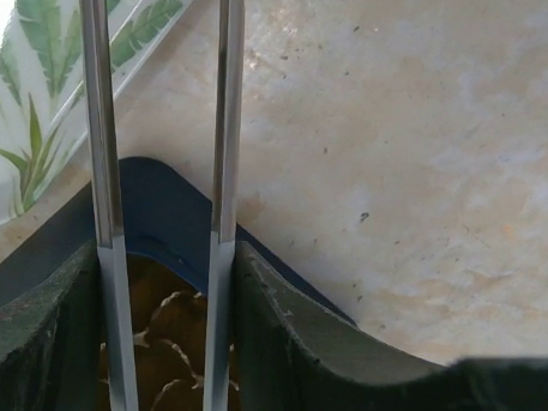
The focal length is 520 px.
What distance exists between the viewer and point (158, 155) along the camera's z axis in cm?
22.4

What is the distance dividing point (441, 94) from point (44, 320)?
7.59 inches

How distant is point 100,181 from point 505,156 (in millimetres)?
191

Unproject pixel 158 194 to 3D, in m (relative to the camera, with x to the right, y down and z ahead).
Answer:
(-0.047, -0.004, 0.208)

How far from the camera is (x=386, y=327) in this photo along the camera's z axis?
31.6cm

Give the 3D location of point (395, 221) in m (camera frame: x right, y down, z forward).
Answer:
(0.057, 0.007, 0.267)

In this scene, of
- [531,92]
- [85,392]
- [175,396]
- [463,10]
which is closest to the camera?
[85,392]

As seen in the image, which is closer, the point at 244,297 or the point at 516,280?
the point at 244,297

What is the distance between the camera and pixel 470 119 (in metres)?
0.238

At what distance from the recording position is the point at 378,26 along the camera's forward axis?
20.6cm

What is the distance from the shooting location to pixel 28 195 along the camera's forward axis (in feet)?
0.688

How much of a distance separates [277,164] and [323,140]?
0.074ft

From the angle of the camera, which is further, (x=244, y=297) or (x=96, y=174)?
(x=96, y=174)

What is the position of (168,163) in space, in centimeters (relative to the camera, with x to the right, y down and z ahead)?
(-4.7, -1.9, 22.7)

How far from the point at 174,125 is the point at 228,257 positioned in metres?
0.102

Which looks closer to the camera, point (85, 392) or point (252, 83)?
point (85, 392)

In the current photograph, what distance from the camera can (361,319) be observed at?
0.308 metres

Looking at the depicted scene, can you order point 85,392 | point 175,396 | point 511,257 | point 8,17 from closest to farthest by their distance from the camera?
point 85,392 < point 8,17 < point 175,396 < point 511,257

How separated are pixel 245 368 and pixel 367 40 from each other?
14.7 centimetres

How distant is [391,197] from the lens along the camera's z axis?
25.8 cm

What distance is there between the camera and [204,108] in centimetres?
21.4

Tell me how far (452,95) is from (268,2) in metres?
0.089

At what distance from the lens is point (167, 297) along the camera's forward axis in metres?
0.217
